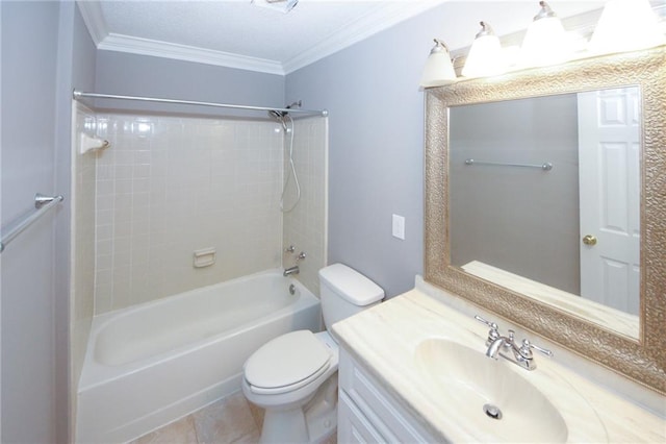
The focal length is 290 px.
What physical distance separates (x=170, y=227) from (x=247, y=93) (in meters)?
1.26

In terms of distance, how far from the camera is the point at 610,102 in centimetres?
81

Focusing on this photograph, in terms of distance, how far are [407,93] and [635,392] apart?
1.32 metres

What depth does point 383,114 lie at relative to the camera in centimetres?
153

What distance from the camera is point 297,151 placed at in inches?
94.4

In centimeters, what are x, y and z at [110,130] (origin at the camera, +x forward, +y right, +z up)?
(197, -153, 63)

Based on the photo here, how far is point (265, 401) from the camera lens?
1344 millimetres

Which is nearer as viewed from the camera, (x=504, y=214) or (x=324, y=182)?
(x=504, y=214)

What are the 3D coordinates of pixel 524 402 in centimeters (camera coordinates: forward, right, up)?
(85, 57, -53)

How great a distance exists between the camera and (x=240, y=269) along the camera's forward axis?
2.60 metres

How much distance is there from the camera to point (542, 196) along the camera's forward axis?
978 mm

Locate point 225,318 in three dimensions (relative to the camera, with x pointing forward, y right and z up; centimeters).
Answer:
(245, -92, -82)

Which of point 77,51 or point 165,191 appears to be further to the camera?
point 165,191

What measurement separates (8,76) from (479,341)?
1.67 m

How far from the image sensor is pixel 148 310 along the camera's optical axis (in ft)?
7.13

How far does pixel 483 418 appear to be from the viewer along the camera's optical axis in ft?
2.76

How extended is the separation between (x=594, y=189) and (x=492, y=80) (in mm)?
511

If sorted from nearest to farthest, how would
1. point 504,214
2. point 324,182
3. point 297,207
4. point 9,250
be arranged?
point 9,250, point 504,214, point 324,182, point 297,207

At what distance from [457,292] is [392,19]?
4.39 ft

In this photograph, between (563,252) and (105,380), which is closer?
(563,252)

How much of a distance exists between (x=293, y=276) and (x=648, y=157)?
2229 millimetres

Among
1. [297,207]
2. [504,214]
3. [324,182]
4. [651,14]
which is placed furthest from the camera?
[297,207]

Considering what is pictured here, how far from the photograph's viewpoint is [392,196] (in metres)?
1.52
